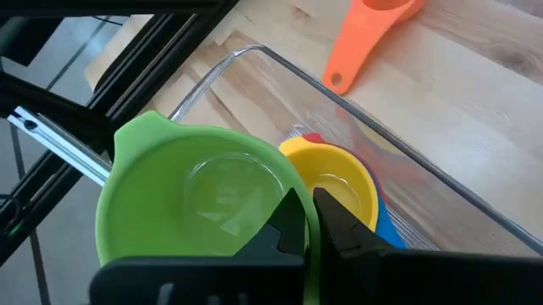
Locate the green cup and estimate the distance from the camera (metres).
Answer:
[191, 196], 0.123 metres

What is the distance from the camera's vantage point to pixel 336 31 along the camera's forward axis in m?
0.275

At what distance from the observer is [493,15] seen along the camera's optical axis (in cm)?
21.7

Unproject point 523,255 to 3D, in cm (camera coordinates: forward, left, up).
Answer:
(17.5, -15.9, -6.5)

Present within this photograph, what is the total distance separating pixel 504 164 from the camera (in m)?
0.187

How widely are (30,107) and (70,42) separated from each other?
270.2cm

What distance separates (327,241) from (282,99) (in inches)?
8.76

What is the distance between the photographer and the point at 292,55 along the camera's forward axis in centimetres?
28.9

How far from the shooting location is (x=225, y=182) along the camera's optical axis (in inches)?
4.77

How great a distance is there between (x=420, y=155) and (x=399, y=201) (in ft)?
0.128

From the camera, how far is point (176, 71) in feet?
1.182

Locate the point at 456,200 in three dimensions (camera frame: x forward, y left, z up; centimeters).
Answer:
(19.3, -12.7, -3.3)

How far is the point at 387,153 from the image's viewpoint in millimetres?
221

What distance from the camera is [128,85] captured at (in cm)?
36.7

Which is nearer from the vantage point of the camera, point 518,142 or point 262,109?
point 518,142

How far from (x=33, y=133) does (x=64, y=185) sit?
103 millimetres

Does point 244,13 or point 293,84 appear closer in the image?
point 293,84

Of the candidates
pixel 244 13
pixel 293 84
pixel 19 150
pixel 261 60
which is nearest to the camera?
pixel 293 84
